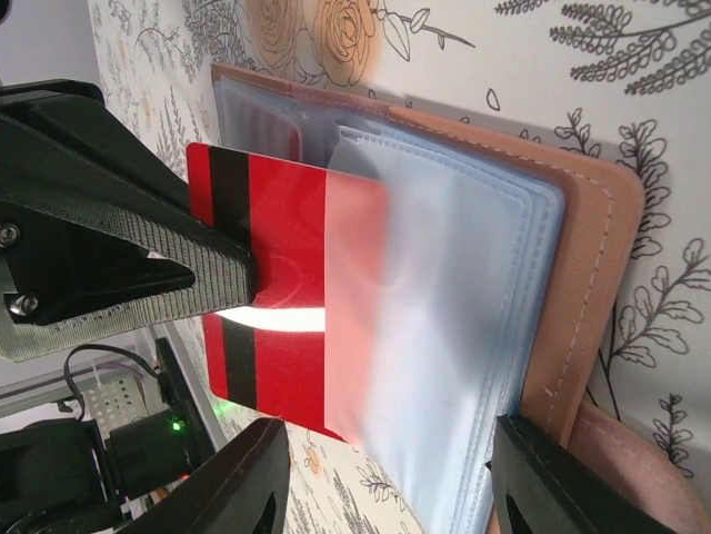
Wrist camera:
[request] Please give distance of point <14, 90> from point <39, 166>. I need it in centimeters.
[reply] 5.5 centimeters.
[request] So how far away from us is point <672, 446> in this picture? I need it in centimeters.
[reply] 7.0 centimeters.
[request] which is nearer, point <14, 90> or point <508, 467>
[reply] Point <508, 467>.
